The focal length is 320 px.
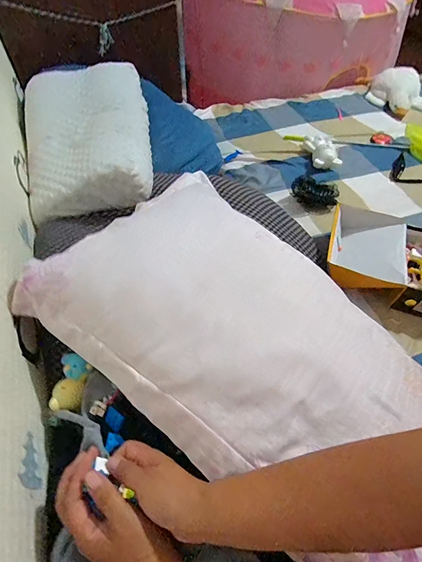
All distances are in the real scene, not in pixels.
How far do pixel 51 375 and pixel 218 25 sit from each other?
4.877 ft

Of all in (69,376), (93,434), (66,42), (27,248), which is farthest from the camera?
(66,42)

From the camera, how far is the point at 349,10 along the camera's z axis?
42.36 inches

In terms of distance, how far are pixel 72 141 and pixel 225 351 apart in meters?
0.65

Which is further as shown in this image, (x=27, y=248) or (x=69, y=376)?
(x=27, y=248)

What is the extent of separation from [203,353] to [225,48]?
1.50 m

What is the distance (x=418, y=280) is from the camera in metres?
0.68

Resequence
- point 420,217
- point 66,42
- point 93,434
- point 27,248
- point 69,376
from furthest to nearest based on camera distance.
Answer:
point 66,42 > point 420,217 > point 27,248 > point 69,376 > point 93,434

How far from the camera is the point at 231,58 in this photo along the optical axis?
4.665 feet

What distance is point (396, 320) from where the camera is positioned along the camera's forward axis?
2.175 ft

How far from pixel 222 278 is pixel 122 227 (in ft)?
0.62

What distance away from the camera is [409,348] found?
62.5cm

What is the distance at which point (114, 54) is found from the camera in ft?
3.45

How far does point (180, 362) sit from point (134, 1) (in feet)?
3.82

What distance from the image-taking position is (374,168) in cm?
96.9

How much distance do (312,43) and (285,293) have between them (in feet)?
3.95

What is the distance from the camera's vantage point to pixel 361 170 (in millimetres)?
967

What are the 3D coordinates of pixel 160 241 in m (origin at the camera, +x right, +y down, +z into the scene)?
(-0.076, -0.060, 0.483)

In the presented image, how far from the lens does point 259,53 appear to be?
129.5cm

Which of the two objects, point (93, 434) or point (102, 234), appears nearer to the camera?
point (93, 434)

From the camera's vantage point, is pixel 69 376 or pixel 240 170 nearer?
pixel 69 376

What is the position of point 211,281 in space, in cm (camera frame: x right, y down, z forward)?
(0.0, 0.0, 43.8)

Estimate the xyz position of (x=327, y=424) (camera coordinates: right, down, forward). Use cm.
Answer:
(13.1, 16.1, 35.9)
